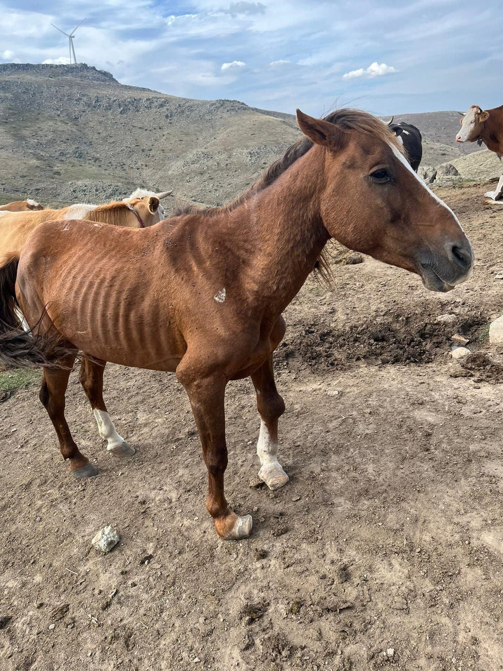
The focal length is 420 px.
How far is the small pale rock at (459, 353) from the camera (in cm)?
436.7
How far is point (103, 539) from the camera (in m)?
2.91
